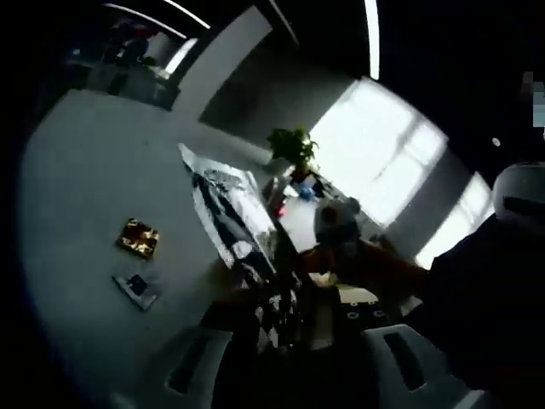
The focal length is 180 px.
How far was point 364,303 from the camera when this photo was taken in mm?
81

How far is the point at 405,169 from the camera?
2053mm

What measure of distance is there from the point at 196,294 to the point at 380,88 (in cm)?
303.1

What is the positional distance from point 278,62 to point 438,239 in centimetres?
376.5

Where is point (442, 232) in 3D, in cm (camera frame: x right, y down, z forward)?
(226.3, 32.9, 194.3)

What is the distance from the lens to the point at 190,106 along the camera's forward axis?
215.5cm

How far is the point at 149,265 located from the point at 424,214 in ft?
9.117

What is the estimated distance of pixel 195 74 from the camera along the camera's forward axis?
5.627ft

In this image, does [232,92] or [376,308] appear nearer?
[376,308]

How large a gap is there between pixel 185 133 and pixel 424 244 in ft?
9.589

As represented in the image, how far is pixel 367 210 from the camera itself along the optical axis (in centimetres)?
226.2

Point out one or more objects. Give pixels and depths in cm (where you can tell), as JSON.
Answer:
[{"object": "small card", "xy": [137, 285]}, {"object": "potted plant", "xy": [291, 145], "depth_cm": 110.2}, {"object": "gold packet", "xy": [138, 239], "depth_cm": 19.7}, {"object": "white table", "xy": [94, 187]}]

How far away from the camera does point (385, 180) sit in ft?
7.063

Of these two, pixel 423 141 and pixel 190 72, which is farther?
pixel 423 141

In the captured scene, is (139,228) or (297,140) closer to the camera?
(139,228)

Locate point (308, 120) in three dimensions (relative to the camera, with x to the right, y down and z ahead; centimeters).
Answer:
(28.0, -128.7, 237.5)

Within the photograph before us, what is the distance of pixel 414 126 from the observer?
1936 mm

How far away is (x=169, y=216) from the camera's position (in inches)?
11.06
